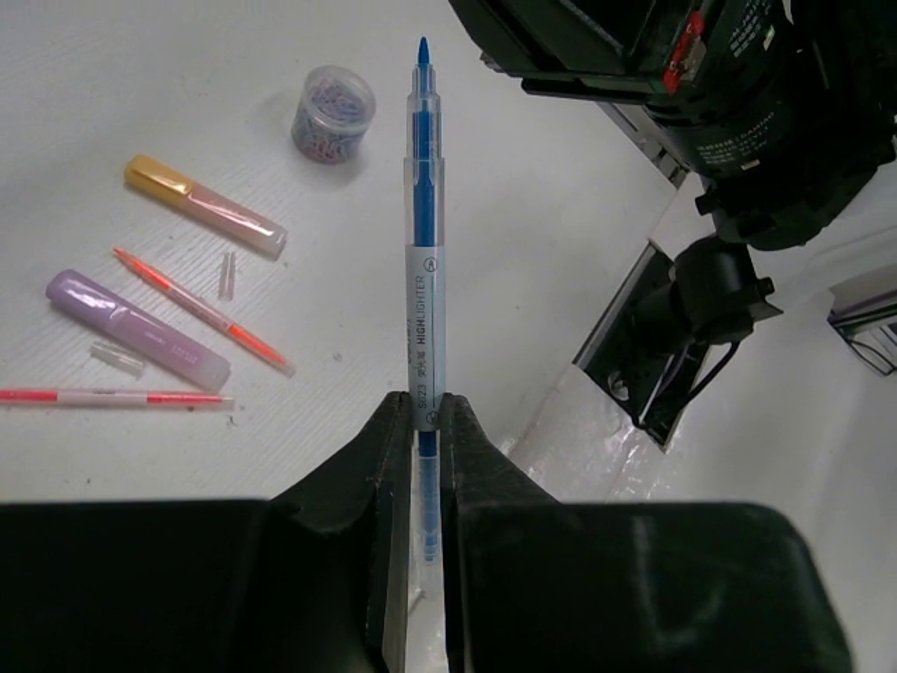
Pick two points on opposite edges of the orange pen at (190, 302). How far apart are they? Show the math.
Actual size ≈ 14.5 cm
Edge pixels: (115, 251), (293, 371)
Size in the image = sqrt((293 - 115)^2 + (371 - 251)^2) = 215 px
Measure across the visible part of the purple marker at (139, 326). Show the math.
Actual size ≈ 2.3 cm
Edge pixels: (129, 345), (147, 315)
Size in the image = sqrt((147 - 129)^2 + (345 - 315)^2) = 35 px
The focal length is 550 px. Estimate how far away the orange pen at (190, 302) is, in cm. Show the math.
Depth = focal length * actual size / size in the image = 550 * 14.5 / 215 = 37.1 cm
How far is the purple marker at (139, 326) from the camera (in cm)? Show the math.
Depth = focal length * actual size / size in the image = 550 * 2.3 / 35 = 36.1 cm
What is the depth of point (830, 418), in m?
0.663
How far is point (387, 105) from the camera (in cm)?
52.1
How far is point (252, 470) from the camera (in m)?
0.370
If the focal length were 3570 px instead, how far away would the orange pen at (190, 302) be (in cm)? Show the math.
Depth = focal length * actual size / size in the image = 3570 * 14.5 / 215 = 240.8 cm
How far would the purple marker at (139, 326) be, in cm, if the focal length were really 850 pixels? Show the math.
Depth = focal length * actual size / size in the image = 850 * 2.3 / 35 = 55.9 cm
